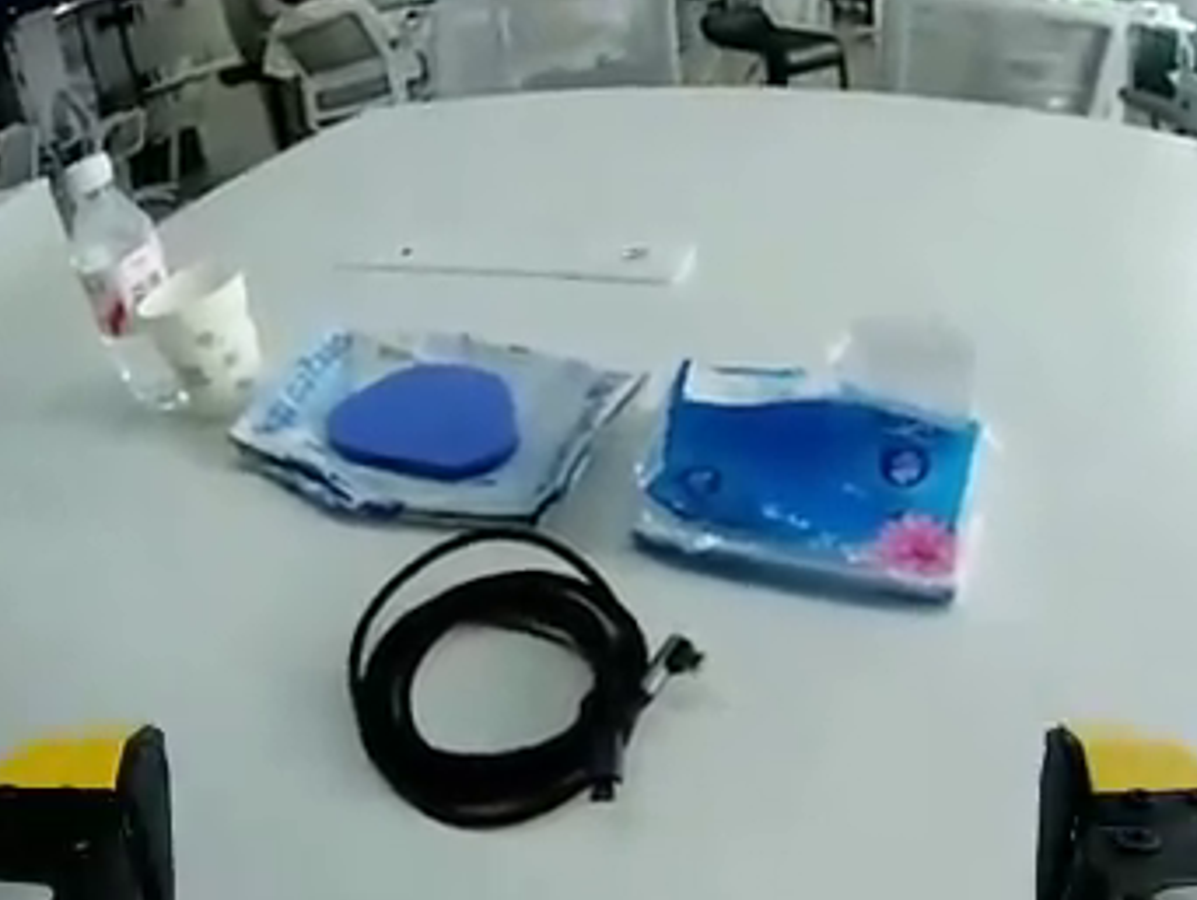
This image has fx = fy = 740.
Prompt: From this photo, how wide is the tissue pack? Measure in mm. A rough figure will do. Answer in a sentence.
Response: I'd estimate 82 millimeters.

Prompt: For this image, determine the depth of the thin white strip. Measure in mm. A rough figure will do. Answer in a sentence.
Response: It's 563 millimeters away.

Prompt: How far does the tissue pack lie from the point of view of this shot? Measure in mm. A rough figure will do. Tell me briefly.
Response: 293 millimeters, roughly.

